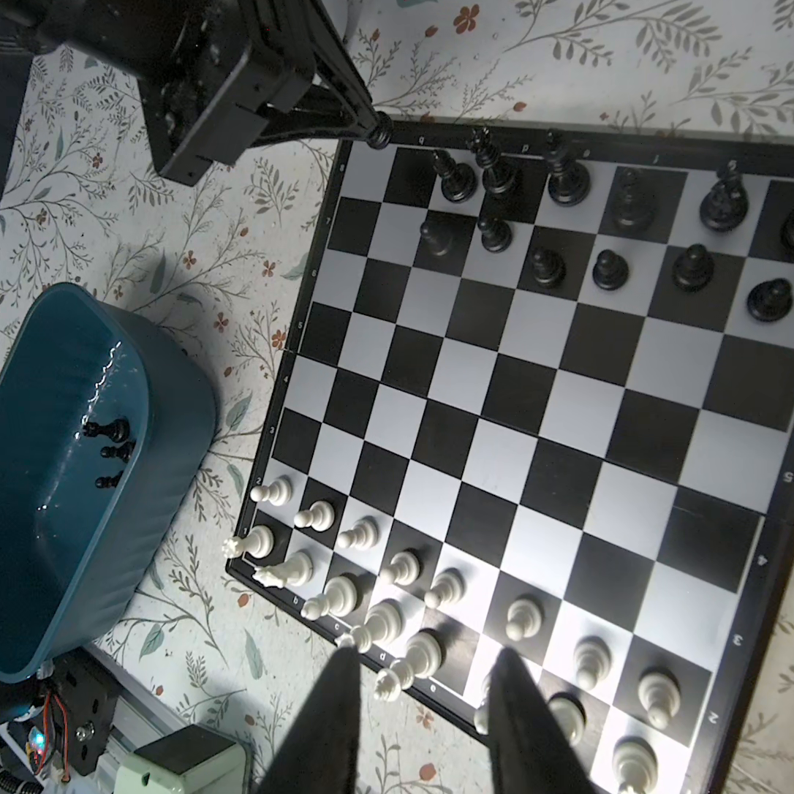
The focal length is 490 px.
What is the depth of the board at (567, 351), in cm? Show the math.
Actual size ≈ 28.2 cm
Edges: (452, 722), (634, 136)
Size in pixels = √((634 - 452)² + (722 - 136)²) = 614 px
Distance = focal length × actual size / size in pixels = 490 × 28.2 / 614 = 22.5 cm
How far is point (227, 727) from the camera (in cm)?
33.0
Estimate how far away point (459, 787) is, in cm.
25.9
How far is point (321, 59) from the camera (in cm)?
20.2
